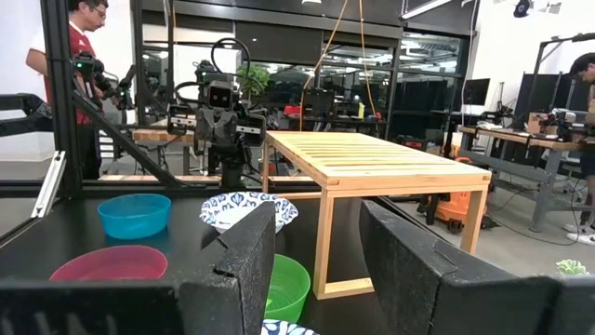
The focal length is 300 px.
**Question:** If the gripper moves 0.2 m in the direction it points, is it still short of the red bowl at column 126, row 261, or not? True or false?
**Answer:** true

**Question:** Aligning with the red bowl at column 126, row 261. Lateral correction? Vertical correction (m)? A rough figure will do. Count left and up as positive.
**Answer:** +0.24, -0.21

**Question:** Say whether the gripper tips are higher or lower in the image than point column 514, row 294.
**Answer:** higher

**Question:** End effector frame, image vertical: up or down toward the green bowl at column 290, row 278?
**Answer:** down

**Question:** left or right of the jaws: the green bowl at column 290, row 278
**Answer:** left

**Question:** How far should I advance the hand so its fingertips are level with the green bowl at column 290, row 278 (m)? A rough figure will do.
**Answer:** 0.23

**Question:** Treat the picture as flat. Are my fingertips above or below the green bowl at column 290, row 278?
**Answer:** above

